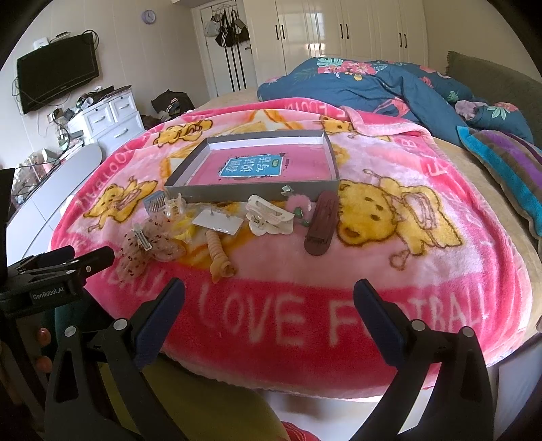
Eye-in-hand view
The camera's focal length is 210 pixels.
depth of the grey box at column 190, row 188
[cm]
Answer:
Roughly 33.3 cm
What depth would a depth sensor at the camera report for the pink blanket at column 373, row 271? [cm]
Answer:
Roughly 21.1 cm
Depth of the point at column 335, row 123 from the viewer? [cm]
Answer:
Roughly 53.4 cm
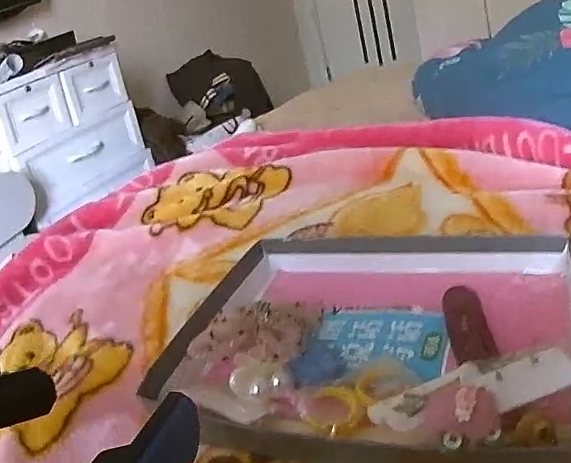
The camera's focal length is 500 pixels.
depth of the grey box lid at column 391, row 457
[cm]
Answer:
Roughly 25.2 cm
What depth would a depth sensor at the camera report for the blue card at column 383, row 343? [cm]
Answer:
Roughly 36.8 cm
Depth of the dark red clip at column 468, row 323 from the viewer? [cm]
Answer:
Roughly 35.5 cm
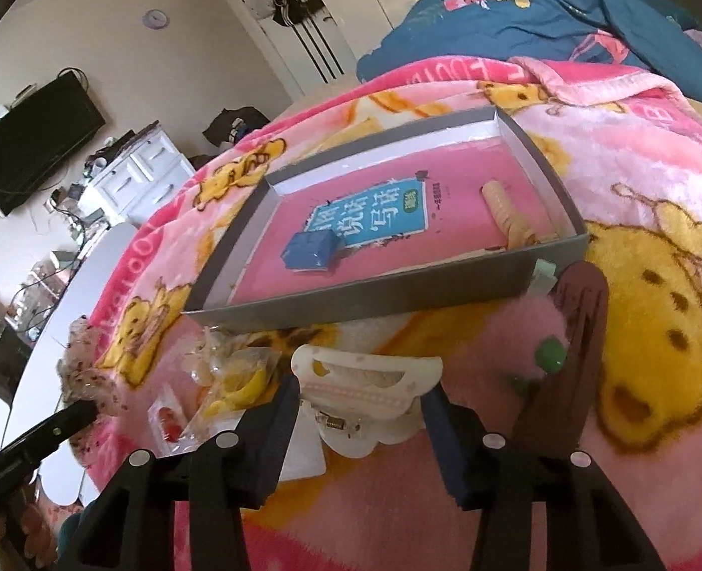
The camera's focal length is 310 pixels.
depth of the red stud at column 167, row 419
[cm]
Answer:
Roughly 19.0 cm
What depth would a depth sensor at the camera report for the beige ribbed comb-like clip at column 505, row 214? [cm]
Answer:
Roughly 18.5 cm
Depth of the blue printed label at column 373, row 216 from the viewer? [cm]
Answer:
Roughly 26.7 cm
